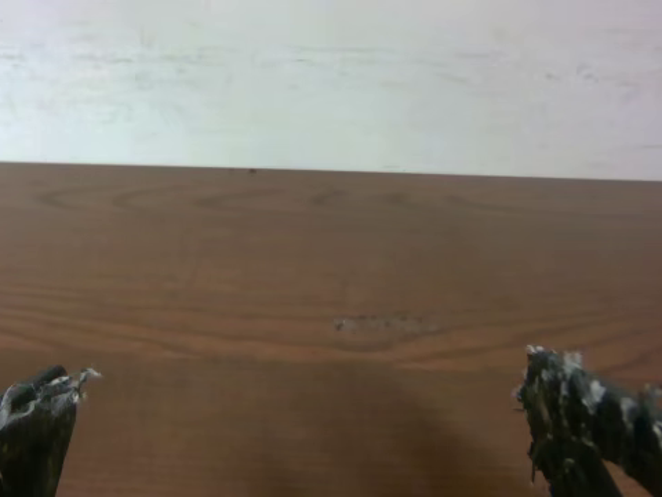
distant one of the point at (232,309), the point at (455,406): point at (232,309)
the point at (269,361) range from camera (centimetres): 32.0
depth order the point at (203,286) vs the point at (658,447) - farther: point at (203,286)
